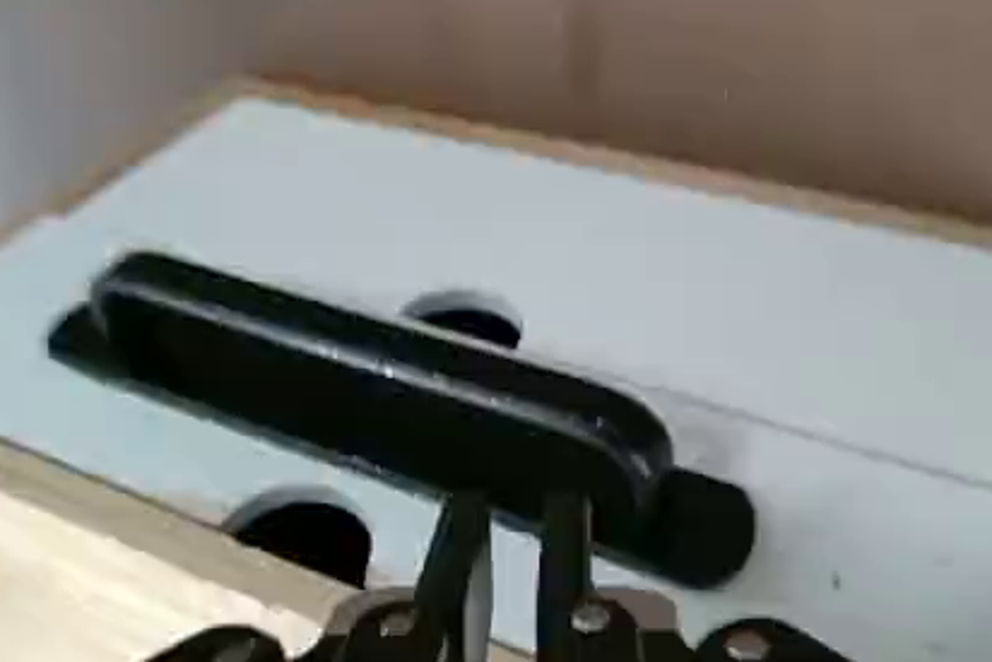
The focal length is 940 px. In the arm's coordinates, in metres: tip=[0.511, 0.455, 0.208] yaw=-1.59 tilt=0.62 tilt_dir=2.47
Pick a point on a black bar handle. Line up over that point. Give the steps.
Black bar handle: at (388, 391)
Where the gripper would land: (790, 55)
Gap right in the picture ≈ -0.055 m
Gap up in the picture ≈ -0.024 m
Picture right, in the arm's axes = (cos(yaw), sin(yaw)) = (cos(-1.59), sin(-1.59)) = (-0.019, -1.000)
Picture up, in the arm's axes = (-sin(yaw), cos(yaw)) = (1.000, -0.019)
Move = gap right × picture right + gap up × picture up = -0.055 × (-0.019, -1.000) + (-0.024) × (1.000, -0.019) = (-0.023, 0.055) m
New position = tip + move = (0.511, 0.455) + (-0.023, 0.055) = (0.488, 0.510) m
Distance to move = √((-0.023)² + 0.055²) = 0.060 m
Lined up already (within 0.02 m)? 0.060 ≥ 0.02, so no
